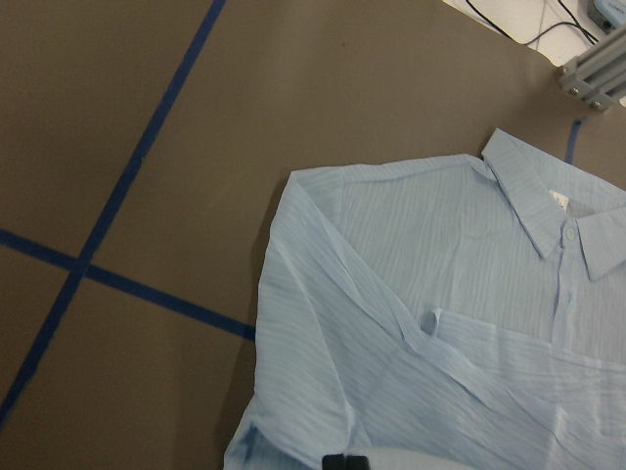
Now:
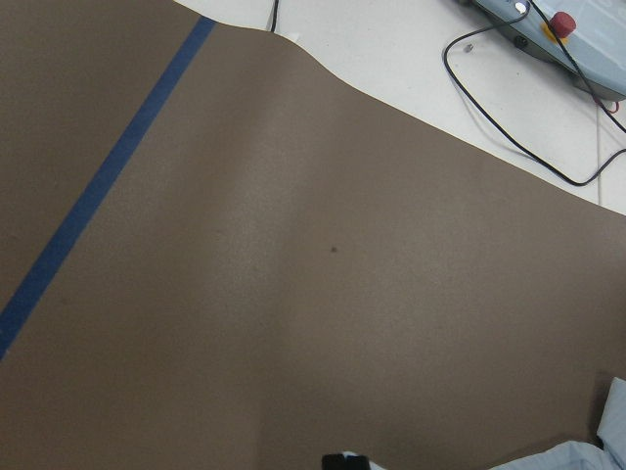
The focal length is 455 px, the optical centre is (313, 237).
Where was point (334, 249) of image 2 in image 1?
[342, 45]
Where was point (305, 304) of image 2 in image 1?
[327, 70]
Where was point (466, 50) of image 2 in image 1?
out of view
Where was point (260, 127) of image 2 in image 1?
out of view
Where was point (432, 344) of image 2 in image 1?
[394, 99]
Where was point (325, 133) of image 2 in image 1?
out of view
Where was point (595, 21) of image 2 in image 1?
out of view
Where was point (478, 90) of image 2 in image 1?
out of view
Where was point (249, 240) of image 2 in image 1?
[297, 35]
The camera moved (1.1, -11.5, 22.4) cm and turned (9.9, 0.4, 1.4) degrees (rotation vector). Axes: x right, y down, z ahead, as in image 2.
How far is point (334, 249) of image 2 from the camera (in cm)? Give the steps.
In image 1: (342, 45)
Lens distortion: small
Without the rotation = (342, 45) rotated by (-9.9, -0.4, -1.4) degrees = (334, 132)
Disparity in y = 132 - 249 = -117 px
Pixels from centre = 132 - 237 = -105 px
Depth = (focal length * move down - pixels from centre * move ahead) / disparity = (455 * (-11.5) - (-105) * 22.4) / (-117) = (-5232.5 - (-2352)) / (-117) = -2880.5 / (-117) = 24.6 cm
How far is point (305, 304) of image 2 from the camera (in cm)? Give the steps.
In image 1: (327, 70)
Lens distortion: small
Without the rotation = (327, 70) rotated by (-9.9, -0.4, -1.4) degrees = (320, 154)
Disparity in y = 154 - 304 = -150 px
Pixels from centre = 154 - 237 = -83 px
Depth = (focal length * move down - pixels from centre * move ahead) / disparity = (455 * (-11.5) - (-83) * 22.4) / (-150) = (-5232.5 - (-1859.2)) / (-150) = -3373.3 / (-150) = 22.5 cm
